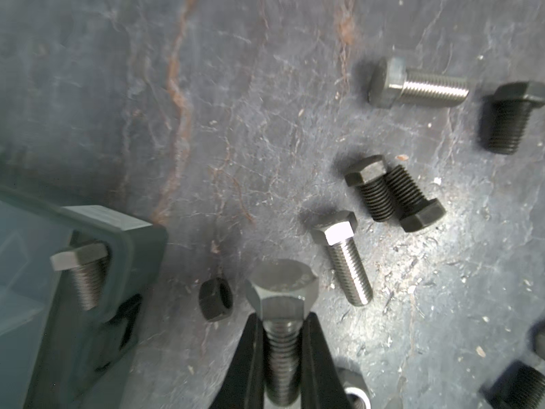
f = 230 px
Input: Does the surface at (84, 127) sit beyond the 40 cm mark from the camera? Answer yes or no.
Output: no
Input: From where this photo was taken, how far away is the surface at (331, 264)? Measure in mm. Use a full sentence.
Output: The distance from the camera to the surface at (331, 264) is 144 mm.
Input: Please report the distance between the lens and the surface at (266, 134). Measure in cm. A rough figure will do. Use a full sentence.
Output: The camera is separated from the surface at (266, 134) by 14 cm.
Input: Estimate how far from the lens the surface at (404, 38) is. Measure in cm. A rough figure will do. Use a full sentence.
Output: Looking through the camera, the surface at (404, 38) is about 13 cm away.
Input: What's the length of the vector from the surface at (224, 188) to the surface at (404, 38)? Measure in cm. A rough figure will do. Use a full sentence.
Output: Taking depth into account, the surface at (224, 188) and the surface at (404, 38) are 14 cm apart.
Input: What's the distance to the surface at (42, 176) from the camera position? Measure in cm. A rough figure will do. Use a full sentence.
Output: From where the picture was taken, the surface at (42, 176) is about 16 cm away.
